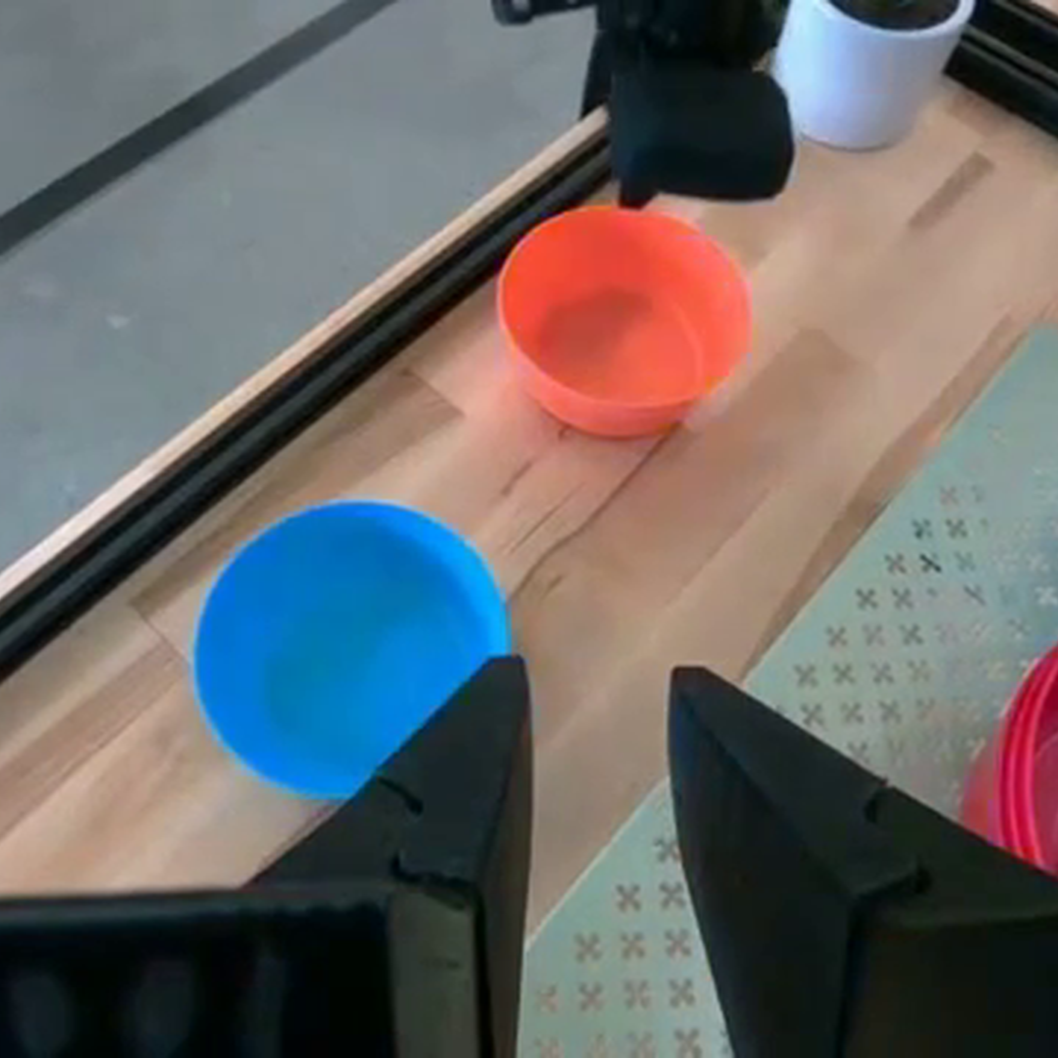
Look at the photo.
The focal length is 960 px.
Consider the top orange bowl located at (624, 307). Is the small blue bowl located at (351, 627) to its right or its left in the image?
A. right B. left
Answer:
B. left
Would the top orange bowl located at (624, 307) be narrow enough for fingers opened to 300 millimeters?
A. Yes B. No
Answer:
A. Yes
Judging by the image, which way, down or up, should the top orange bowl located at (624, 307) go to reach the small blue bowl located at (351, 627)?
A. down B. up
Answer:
A. down
